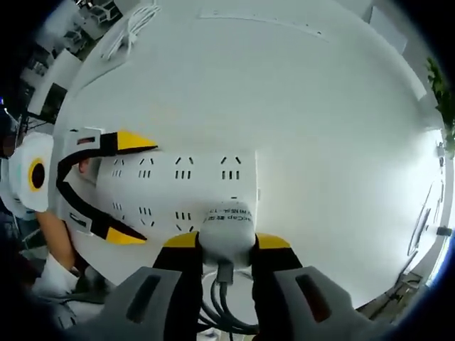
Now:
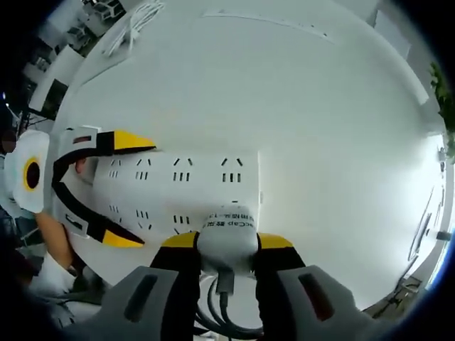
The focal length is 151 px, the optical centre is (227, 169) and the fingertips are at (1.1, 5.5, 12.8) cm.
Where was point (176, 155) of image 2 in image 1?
[178, 155]
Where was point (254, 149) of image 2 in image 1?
[252, 148]
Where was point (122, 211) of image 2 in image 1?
[125, 208]
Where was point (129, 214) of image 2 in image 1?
[132, 212]
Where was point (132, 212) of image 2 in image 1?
[135, 209]
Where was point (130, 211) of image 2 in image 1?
[133, 208]
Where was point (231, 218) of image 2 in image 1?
[231, 212]
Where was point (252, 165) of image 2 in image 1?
[250, 164]
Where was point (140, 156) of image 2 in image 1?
[142, 156]
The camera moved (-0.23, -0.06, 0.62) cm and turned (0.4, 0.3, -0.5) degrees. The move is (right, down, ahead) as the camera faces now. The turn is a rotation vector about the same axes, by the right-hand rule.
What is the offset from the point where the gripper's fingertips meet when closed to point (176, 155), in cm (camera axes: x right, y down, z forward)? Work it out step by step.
In image 1: (178, 155)
Lens distortion: small
With the camera's turn undone = (178, 155) rotated by (-0.4, -0.3, 0.5) degrees = (177, 156)
Parallax in x = 177 - 176 = 1 px, too small to triangulate
Estimated depth: about 14.2 cm
Right of the camera: about -5.0 cm
Down from the camera: about -1.4 cm
From the fingertips = (right, down, depth) - fingertips = (-5.0, -1.4, 14.2) - (1.1, 5.5, 12.8) = (-6.1, -6.9, 1.4) cm
Between the fingers? no
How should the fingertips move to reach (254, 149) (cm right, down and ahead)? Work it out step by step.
In image 1: (252, 148)
Lens distortion: small
With the camera's turn undone = (252, 148) rotated by (-0.4, -0.3, 0.5) degrees = (251, 149)
Parallax in x = 251 - 254 = -3 px, too small to triangulate
Estimated depth: about 15.9 cm
Right of the camera = (x - centre x) * depth / focal length = (254 - 227) * 15.9 / 151 = 2.8 cm
Down from the camera = (y - centre y) * depth / focal length = (149 - 169) * 15.9 / 151 = -2.1 cm
From the fingertips = (right, down, depth) - fingertips = (2.8, -2.1, 15.9) - (1.1, 5.5, 12.8) = (1.7, -7.6, 3.1) cm
Between the fingers? no
